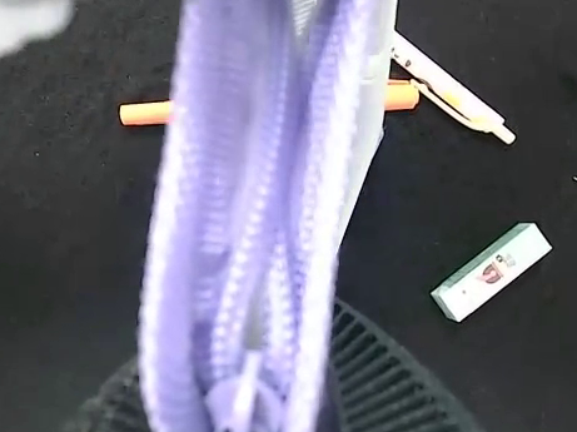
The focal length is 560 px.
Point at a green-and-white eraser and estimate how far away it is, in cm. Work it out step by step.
Pixel: (523, 244)
Opposite edges: (442, 308), (540, 233)
Apparent size = sqrt((540 - 442)**2 + (308 - 233)**2) = 123 px
True size ~ 6.2 cm
Depth = focal length * true size / apparent size = 560 * 6.2 / 123 = 28.2 cm
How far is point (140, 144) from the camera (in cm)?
27.6
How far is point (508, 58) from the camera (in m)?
0.292
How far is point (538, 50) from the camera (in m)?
0.294
